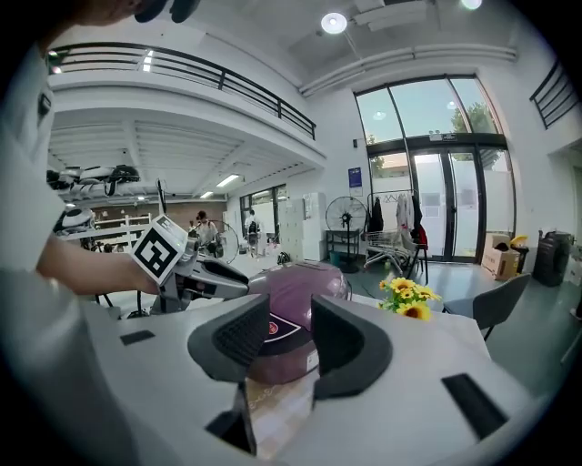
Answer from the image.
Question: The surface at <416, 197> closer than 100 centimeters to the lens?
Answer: no

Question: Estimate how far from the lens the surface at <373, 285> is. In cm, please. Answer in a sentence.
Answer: The z-distance from the camera to the surface at <373, 285> is 191.6 centimeters.

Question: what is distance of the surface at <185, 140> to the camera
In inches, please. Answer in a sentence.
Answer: The z-distance from the camera to the surface at <185, 140> is 72.0 inches.

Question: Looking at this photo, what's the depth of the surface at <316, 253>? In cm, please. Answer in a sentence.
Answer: The camera sees the surface at <316, 253> at a depth of 324.3 centimeters.

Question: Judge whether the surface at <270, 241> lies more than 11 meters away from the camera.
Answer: no

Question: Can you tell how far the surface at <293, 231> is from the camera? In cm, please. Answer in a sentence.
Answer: The depth of the surface at <293, 231> is 375.8 centimeters.

